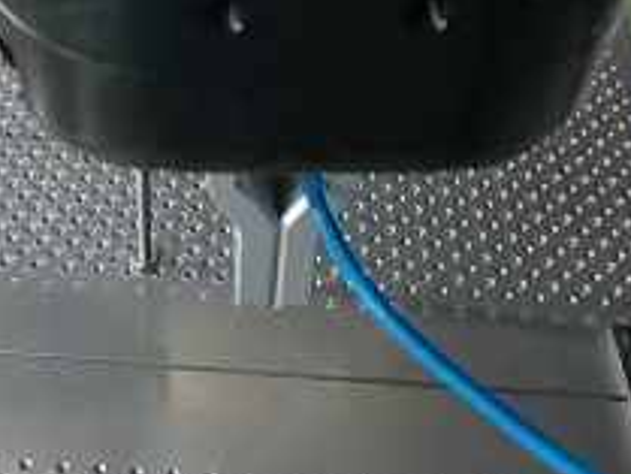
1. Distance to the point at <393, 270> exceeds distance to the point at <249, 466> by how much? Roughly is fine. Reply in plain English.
The point at <393, 270> sits 11 cm further back.
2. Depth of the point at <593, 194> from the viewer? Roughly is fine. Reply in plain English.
Looks like 67 cm.
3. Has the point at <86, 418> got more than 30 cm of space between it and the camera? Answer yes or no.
yes
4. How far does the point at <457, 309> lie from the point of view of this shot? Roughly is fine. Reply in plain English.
Maybe 59 cm.
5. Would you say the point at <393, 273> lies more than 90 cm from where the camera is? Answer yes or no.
no
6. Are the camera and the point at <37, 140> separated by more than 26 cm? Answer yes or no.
yes
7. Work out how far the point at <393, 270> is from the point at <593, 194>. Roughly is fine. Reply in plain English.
They're about 17 cm apart.
